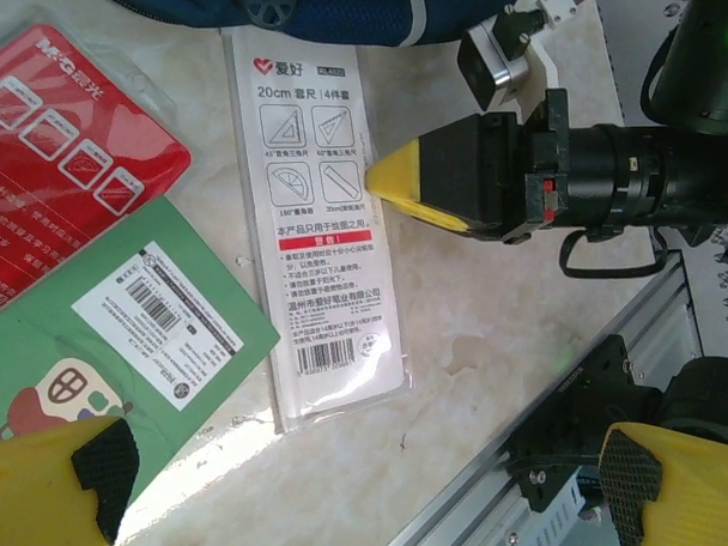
Tell me how far into the scene the small green softcover book at pixel (120, 340) sits, measured from the camera. Answer in centimeters. Roughly is fine. Return JSON.
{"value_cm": 19}
Which is closer to where the photo was taken from, the spot at (249, 95) or the glossy red flat packet at pixel (72, 137)? Return JSON.
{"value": "glossy red flat packet at pixel (72, 137)"}
How far off is the spot at (271, 516) from whoever took this picture? Answer in centimeters. Roughly is fine. Return JSON.
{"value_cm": 24}
How far does the camera sit from the spot at (598, 400)? Answer in centimeters. Roughly is fine. Return JSON.
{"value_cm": 39}
If I drew a straight line from the glossy red flat packet at pixel (72, 137) to the small green softcover book at pixel (120, 340), how long would it be? Answer in centimeters. Roughly is fine. Return JSON.
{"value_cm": 9}
is the spot at (210, 241) further away than 10 centimetres from cam
Return JSON.
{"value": true}
Estimate the camera's range to the spot at (254, 400). Answer in centimeters. Roughly is fine. Return JSON.
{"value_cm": 24}
What distance is there between the spot at (177, 489) and the spot at (598, 400)? Answer in centimeters. Roughly is fine. Return JSON.
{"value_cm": 33}
